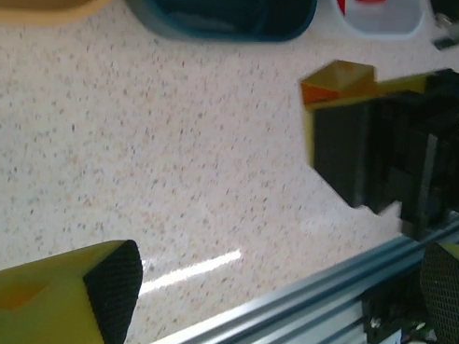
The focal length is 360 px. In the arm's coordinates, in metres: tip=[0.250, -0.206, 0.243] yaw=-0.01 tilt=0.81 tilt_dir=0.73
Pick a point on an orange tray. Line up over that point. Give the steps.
Orange tray: at (53, 11)
Where the gripper would land: (95, 179)
Offset right in the picture ≈ -0.037 m
Offset up in the picture ≈ 0.105 m
Picture right, in the arm's axes = (cos(yaw), sin(yaw)) = (cos(-0.01), sin(-0.01)) = (1.000, -0.010)
Picture up, in the arm's axes = (-sin(yaw), cos(yaw)) = (0.010, 1.000)
Move = offset right · picture right + offset up · picture up = -0.037 · (1.000, -0.010) + 0.105 · (0.010, 1.000) = (-0.036, 0.105) m
Target = tip + move = (0.250, -0.206) + (-0.036, 0.105) = (0.214, -0.101) m
Distance to move = √((-0.036)² + 0.105²) = 0.111 m
Lined up before the move (within 0.02 m)? 0.111 ≥ 0.02, so no
